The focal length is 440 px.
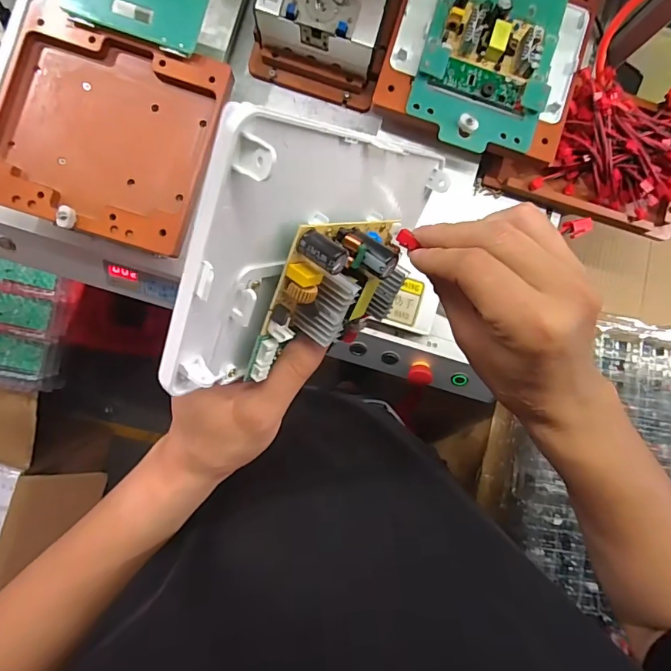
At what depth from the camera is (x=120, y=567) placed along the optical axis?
0.279 meters

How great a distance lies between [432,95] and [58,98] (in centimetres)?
37.7

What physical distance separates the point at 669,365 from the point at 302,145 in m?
0.515

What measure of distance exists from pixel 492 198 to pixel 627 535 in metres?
0.370

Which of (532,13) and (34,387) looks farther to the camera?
(34,387)

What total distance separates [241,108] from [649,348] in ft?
1.772

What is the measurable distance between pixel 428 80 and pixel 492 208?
0.165 metres

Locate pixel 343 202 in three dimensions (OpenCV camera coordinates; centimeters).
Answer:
(0.5, -6.9, 22.4)

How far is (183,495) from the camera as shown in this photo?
281mm

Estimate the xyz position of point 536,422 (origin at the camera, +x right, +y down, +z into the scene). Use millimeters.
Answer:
(119, 50, 259)

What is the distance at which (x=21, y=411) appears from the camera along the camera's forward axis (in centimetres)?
99.2

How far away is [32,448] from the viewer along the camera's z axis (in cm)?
104.0

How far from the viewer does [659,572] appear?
294mm

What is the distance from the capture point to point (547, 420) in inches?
9.93

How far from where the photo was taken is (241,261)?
190 mm

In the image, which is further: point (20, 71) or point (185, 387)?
point (20, 71)

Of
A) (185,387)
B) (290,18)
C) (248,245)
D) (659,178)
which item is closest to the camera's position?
(248,245)

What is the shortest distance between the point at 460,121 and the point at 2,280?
3.068 ft

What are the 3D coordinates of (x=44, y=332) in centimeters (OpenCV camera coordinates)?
(-59.1, -1.1, 93.0)

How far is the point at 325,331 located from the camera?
0.224m

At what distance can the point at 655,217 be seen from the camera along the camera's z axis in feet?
1.639

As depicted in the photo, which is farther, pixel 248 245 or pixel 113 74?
pixel 113 74

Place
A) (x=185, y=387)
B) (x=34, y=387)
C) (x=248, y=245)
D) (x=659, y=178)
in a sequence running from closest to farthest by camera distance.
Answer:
(x=248, y=245) → (x=185, y=387) → (x=659, y=178) → (x=34, y=387)
